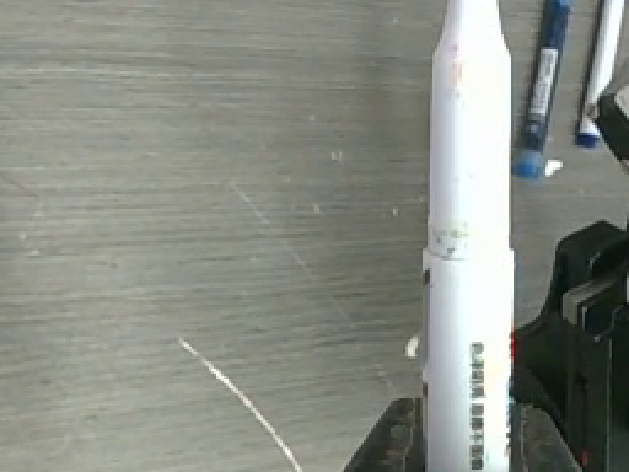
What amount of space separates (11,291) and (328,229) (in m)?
0.119

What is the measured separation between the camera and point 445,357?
0.337 ft

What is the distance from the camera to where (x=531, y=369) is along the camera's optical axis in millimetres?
358

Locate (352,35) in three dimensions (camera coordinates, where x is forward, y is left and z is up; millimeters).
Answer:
(397, -16, 80)

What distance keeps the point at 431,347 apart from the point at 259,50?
0.292 m

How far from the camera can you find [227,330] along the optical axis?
0.375 m

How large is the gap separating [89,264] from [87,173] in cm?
3.2

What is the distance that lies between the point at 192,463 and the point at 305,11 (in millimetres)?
180

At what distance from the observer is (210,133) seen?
1.228 ft

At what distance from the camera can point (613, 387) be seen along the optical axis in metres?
0.296

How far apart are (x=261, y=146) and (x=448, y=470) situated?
0.941ft

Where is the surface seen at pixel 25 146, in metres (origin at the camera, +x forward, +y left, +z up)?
(0.351, 0.097, 0.030)

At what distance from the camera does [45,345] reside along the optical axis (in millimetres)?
351

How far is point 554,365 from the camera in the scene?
343 millimetres

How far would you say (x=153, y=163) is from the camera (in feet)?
1.202

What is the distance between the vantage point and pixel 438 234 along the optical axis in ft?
0.333

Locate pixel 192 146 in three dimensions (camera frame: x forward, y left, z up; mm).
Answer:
(372, 43, 33)
